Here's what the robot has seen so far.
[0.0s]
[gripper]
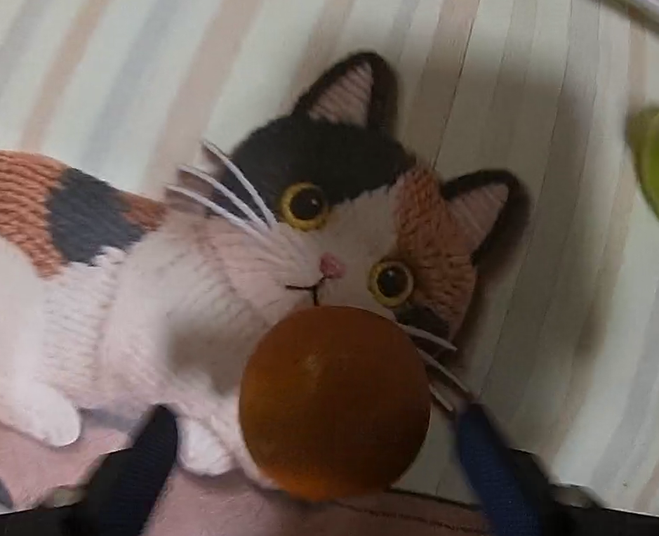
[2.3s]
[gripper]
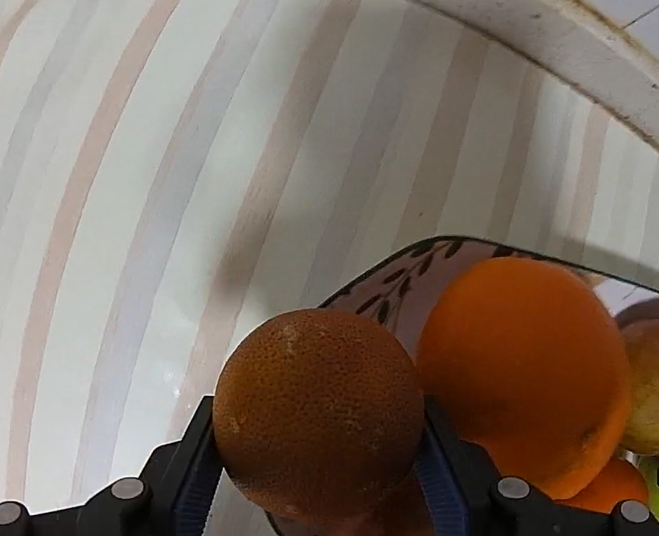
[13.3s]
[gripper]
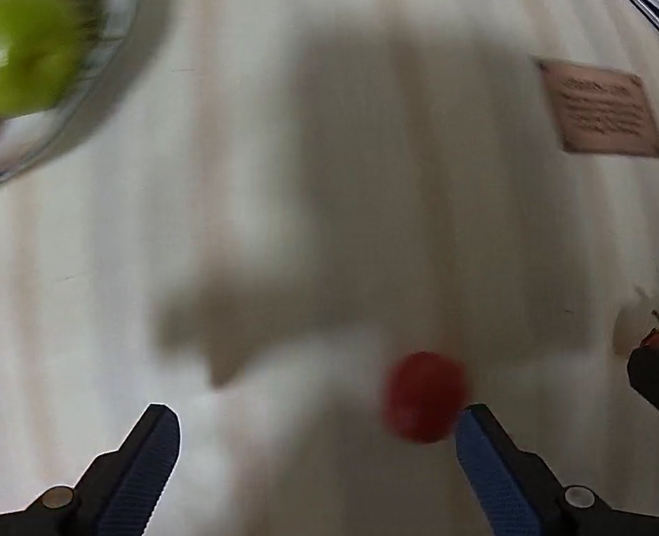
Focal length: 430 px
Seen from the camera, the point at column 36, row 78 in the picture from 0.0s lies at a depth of 13.6 centimetres.
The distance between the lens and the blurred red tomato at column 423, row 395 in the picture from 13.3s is 12.8 centimetres.
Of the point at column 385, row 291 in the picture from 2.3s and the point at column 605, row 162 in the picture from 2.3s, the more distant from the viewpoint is the point at column 605, row 162 in the picture from 2.3s.
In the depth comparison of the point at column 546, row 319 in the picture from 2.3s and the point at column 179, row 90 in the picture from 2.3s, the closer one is the point at column 546, row 319 in the picture from 2.3s.
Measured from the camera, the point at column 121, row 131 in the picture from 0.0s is 13.8 centimetres away.
